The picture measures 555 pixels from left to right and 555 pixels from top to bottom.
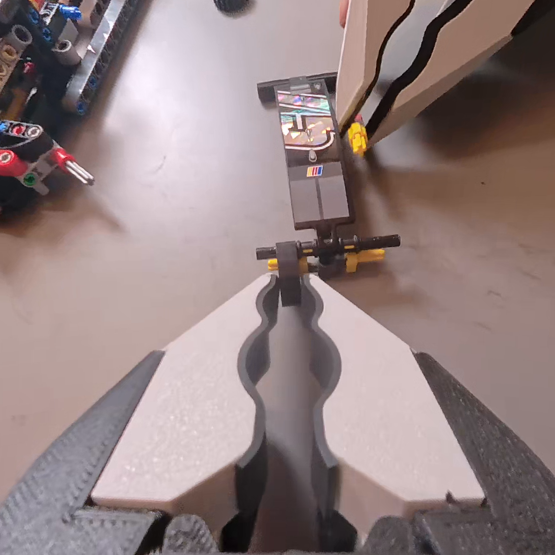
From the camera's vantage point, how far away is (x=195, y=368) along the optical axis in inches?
3.53

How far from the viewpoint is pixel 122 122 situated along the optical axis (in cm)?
21.5

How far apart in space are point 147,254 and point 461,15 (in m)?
0.152

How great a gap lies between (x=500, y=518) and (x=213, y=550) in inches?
1.74

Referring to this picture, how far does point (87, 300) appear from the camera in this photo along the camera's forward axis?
7.03 inches

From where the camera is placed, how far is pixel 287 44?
22.3 cm

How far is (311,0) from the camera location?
23.3 cm

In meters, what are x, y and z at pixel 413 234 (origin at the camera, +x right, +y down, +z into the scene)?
(0.060, -0.018, 0.173)

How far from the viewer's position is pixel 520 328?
5.99 inches

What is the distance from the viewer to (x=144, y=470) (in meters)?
0.066

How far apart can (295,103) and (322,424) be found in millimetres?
151

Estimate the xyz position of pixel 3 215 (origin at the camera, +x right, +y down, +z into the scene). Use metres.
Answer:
(-0.131, -0.028, 0.200)

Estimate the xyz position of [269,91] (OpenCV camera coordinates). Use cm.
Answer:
(-0.3, -8.9, 20.5)

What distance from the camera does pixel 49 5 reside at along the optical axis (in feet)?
0.696

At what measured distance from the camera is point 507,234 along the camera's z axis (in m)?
0.168
